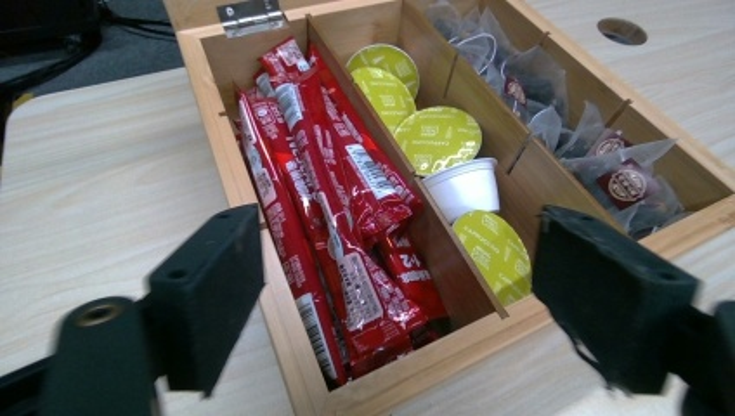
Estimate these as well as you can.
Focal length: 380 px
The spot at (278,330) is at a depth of 13.0 cm.
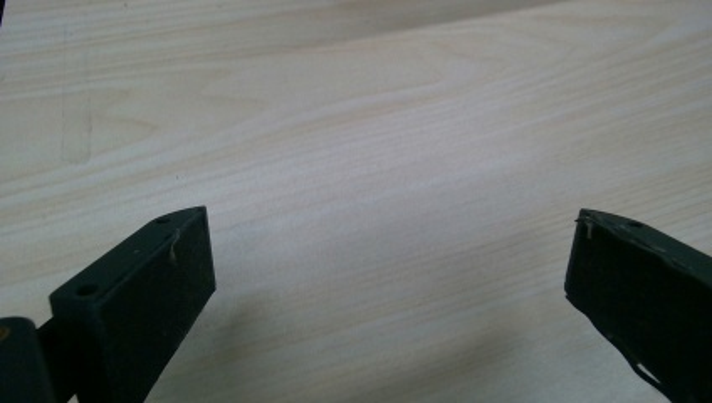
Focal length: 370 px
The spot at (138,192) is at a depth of 12.1 cm.
